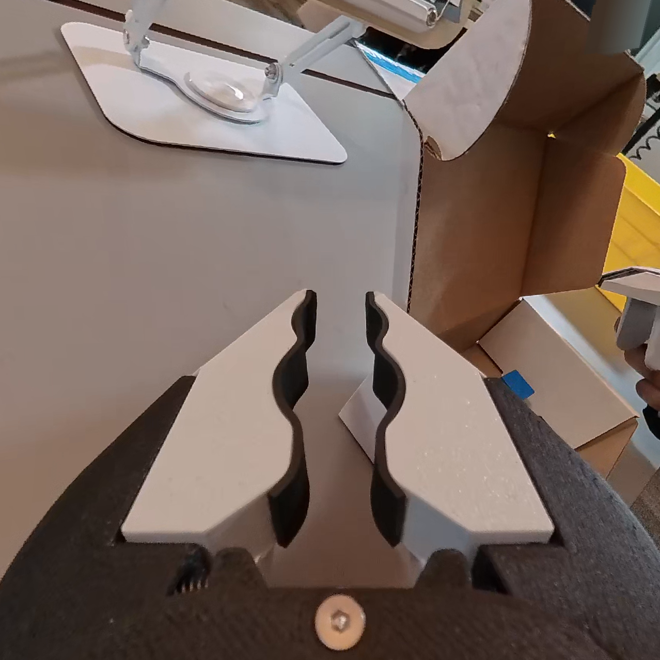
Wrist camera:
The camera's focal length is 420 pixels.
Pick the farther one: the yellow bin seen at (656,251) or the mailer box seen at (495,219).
That would be the yellow bin.
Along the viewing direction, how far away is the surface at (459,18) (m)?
About 0.362 m.
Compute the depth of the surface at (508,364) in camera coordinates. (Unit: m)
About 0.301 m.
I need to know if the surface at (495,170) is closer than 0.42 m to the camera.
Yes
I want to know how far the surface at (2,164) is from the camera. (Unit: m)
Around 0.240 m.
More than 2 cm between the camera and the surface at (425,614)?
Yes
